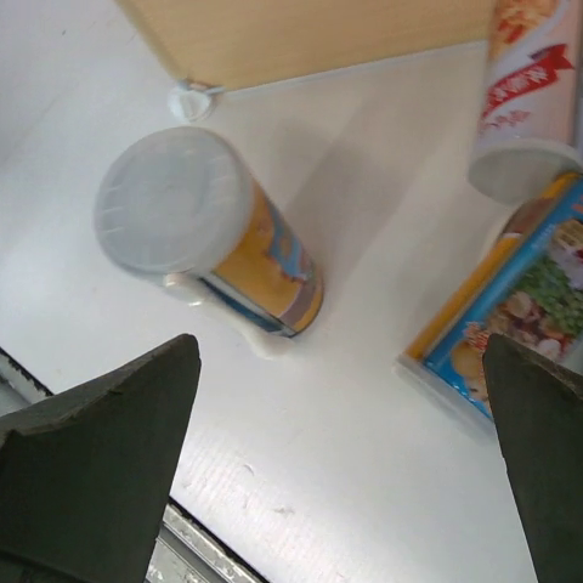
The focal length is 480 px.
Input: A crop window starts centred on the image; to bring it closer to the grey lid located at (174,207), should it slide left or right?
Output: left
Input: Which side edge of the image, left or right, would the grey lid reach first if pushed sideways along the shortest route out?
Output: left
